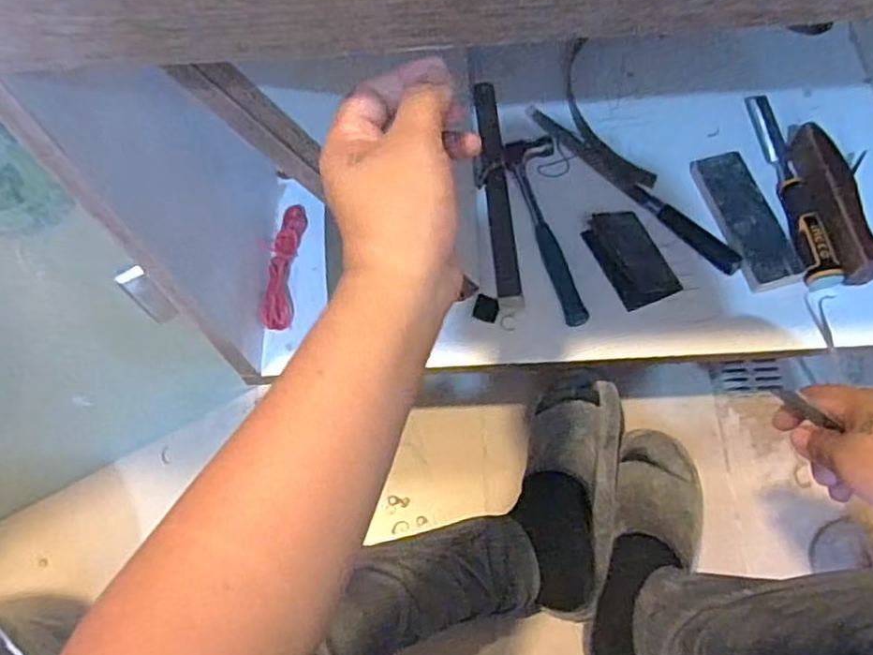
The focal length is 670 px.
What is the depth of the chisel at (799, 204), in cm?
79.3
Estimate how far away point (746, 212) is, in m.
0.772
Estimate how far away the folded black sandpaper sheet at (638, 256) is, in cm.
77.8
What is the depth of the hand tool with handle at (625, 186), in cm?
81.1
